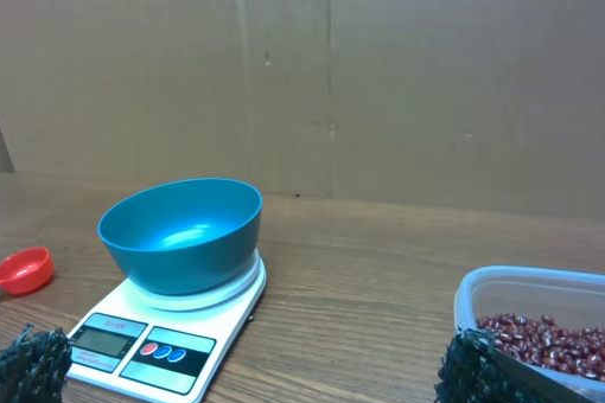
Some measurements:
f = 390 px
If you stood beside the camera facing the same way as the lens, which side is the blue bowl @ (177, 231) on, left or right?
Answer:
Left.
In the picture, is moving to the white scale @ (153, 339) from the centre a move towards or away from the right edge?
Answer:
Away from.
